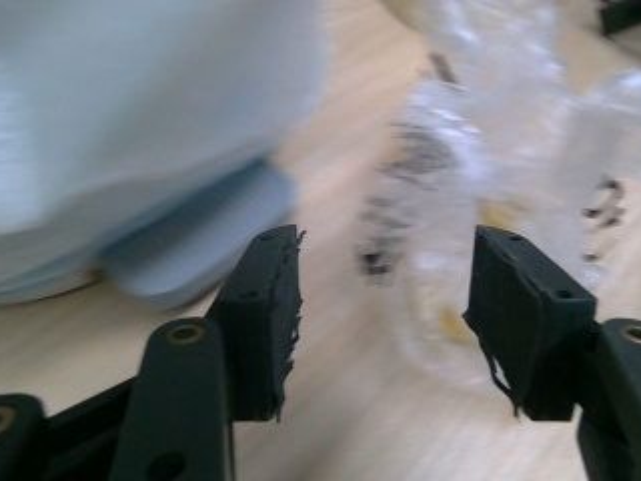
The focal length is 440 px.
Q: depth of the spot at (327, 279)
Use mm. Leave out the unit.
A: 172
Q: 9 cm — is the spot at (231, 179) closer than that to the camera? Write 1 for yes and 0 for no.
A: 0
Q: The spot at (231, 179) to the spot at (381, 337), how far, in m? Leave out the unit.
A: 0.093
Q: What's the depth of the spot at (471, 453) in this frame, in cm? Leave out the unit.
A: 14.0
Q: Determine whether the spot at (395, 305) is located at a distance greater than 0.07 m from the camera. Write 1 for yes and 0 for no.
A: 1
